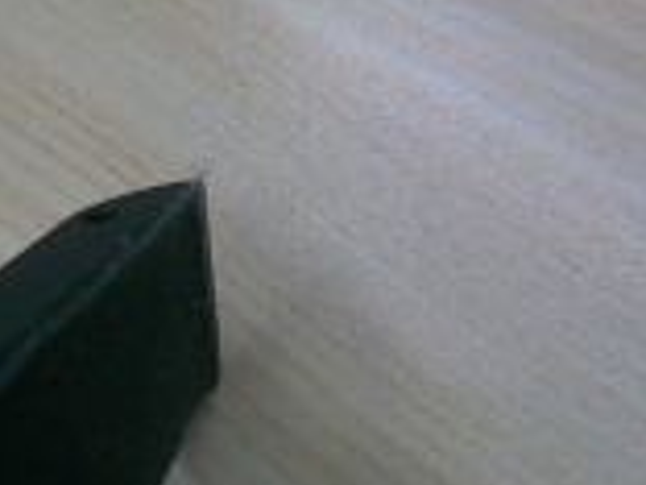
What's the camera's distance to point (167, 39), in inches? Roughly 5in.
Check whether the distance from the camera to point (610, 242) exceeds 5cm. Yes.
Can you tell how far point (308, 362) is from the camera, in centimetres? Roughly 10cm.
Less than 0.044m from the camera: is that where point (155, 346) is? No.
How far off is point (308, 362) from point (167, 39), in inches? Roughly 2in.
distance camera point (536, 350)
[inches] Roughly 4in.
